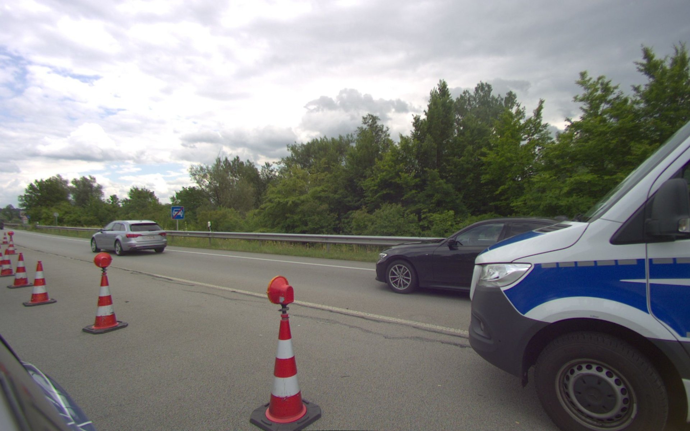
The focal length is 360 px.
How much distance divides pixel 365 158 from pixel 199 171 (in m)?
34.4

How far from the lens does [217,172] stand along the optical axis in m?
51.6

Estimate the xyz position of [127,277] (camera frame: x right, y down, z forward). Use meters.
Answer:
(-5.55, 1.60, 9.37)

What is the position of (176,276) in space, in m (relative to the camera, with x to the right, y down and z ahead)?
(-4.30, 1.60, 9.45)

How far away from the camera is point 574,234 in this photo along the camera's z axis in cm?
237

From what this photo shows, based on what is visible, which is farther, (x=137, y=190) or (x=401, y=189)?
(x=137, y=190)

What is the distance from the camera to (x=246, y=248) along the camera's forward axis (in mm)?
15955

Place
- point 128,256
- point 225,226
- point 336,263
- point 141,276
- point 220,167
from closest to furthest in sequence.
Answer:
point 141,276
point 336,263
point 128,256
point 225,226
point 220,167

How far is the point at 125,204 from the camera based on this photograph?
59.1 metres

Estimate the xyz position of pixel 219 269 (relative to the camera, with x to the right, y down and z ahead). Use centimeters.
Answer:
(-360, 160, 1076)

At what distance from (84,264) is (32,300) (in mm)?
7077

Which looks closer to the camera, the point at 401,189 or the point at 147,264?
the point at 147,264

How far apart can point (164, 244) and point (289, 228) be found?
7.47 meters

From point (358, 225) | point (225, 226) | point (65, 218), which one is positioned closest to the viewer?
point (358, 225)

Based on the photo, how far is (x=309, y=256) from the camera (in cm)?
1330

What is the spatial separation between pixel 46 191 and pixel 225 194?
48328mm

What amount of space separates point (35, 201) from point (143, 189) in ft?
89.1

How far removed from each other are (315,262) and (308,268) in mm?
1410

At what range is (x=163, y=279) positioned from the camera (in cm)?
900

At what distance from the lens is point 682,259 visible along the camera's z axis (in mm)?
1972

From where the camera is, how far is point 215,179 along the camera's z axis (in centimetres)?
4969

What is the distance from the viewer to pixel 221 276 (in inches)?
367
